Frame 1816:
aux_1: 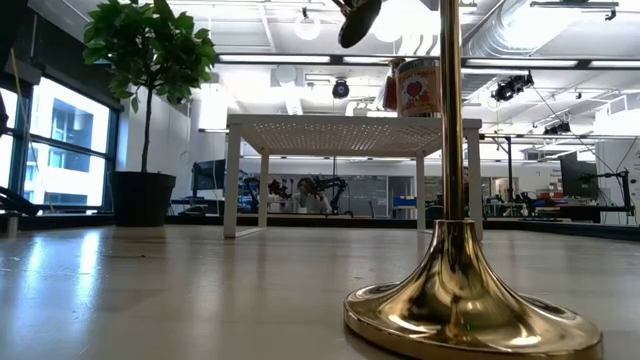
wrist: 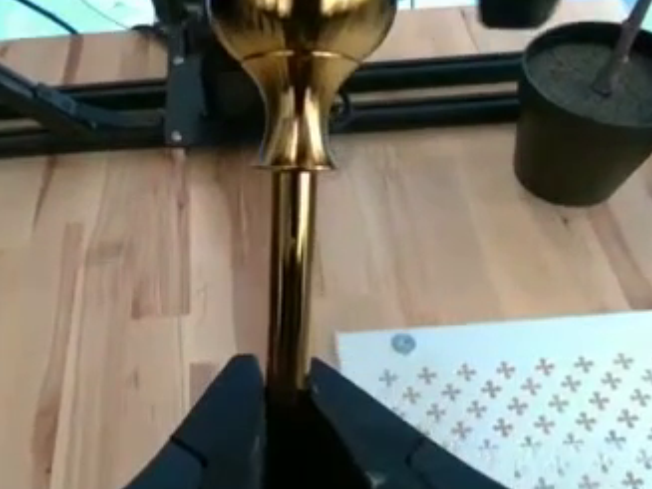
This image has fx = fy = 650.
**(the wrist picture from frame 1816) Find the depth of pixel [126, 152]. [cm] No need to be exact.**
57 centimeters

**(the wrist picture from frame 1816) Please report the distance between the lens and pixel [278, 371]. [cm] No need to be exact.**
9 centimeters

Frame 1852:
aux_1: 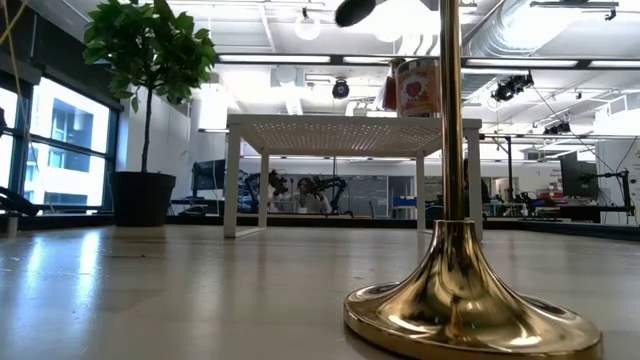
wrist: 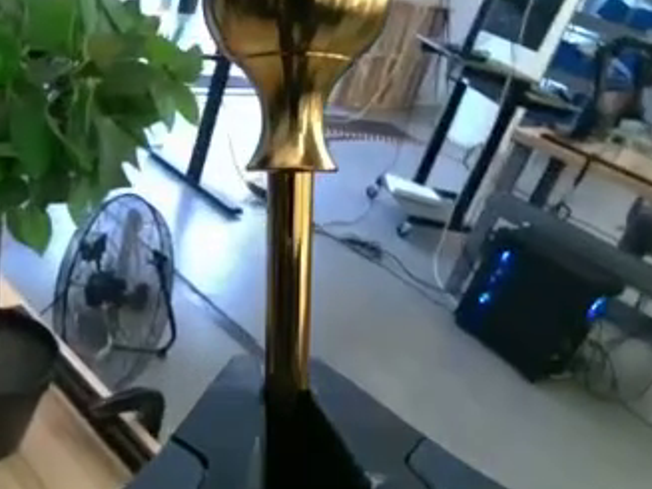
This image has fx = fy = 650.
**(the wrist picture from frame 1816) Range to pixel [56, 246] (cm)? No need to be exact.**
50 centimeters

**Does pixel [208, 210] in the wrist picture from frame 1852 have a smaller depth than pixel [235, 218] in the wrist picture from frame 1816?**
no

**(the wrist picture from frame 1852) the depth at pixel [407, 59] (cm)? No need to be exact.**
608 centimeters

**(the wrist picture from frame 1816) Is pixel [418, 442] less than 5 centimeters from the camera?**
no

